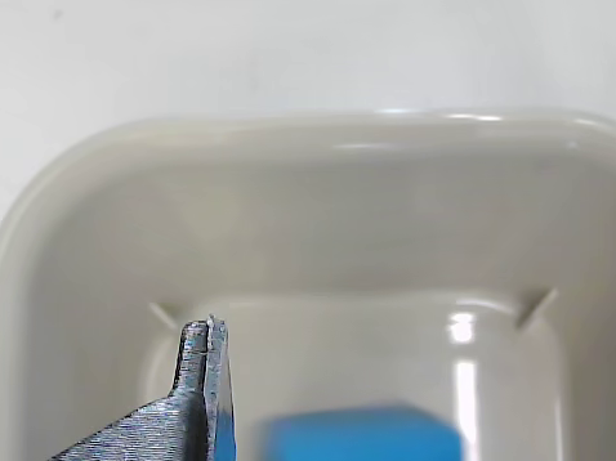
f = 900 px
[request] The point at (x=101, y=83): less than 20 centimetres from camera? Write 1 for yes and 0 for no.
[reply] 0
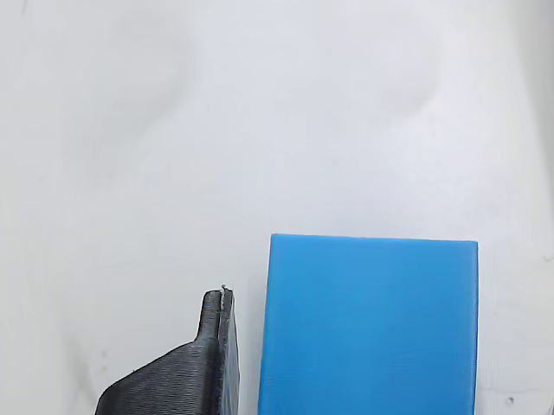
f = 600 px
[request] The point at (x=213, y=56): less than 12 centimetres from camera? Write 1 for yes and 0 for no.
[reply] 0
